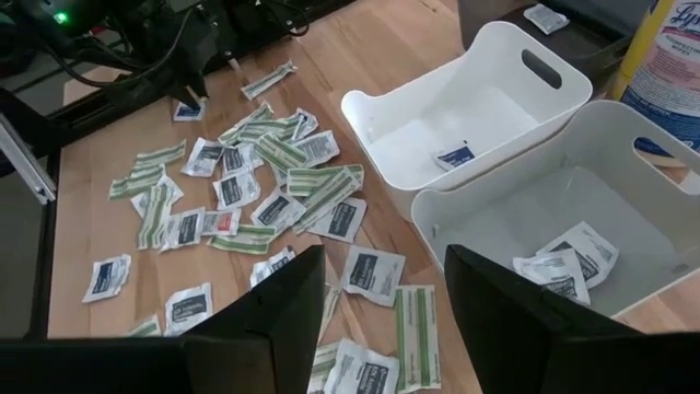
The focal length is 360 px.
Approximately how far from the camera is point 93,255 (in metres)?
0.425

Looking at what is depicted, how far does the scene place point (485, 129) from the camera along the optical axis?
0.389 metres

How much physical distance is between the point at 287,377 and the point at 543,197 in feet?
1.079

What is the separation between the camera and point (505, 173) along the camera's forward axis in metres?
0.311

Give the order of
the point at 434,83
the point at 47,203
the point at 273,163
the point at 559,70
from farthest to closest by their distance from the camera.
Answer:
the point at 47,203, the point at 273,163, the point at 434,83, the point at 559,70

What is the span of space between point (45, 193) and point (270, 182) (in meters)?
0.348

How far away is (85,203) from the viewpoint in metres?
0.476

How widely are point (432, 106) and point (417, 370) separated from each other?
0.277m

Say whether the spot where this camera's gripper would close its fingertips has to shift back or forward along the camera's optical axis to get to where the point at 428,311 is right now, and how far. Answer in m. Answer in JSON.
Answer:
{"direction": "forward", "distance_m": 0.199}

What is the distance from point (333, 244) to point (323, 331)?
8.5cm

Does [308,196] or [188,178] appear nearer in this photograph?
[308,196]

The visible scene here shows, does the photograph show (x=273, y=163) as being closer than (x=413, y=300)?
No

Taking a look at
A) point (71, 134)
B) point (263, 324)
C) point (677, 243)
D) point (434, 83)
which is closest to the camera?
point (263, 324)

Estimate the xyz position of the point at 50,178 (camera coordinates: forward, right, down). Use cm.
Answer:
(51.6, -45.1, -2.5)

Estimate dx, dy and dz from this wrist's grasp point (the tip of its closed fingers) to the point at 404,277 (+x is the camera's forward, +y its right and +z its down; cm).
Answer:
(22.0, 3.4, 5.7)

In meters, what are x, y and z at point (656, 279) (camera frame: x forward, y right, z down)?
(0.274, 0.235, 0.065)

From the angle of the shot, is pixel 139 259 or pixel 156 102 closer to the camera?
pixel 139 259

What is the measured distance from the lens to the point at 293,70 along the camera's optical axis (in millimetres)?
522

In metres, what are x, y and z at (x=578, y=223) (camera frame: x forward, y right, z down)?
(0.314, 0.198, 0.025)

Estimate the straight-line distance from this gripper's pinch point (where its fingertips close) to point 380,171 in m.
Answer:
0.191

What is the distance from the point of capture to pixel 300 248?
36.8cm

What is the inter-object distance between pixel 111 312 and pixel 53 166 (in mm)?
304

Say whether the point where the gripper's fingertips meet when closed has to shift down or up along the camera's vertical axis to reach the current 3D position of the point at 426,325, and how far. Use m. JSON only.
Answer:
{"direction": "down", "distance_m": 0.092}

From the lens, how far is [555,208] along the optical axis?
326 mm

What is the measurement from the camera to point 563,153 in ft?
1.078

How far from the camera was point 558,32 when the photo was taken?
43.8 centimetres

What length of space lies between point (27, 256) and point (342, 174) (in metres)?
0.424
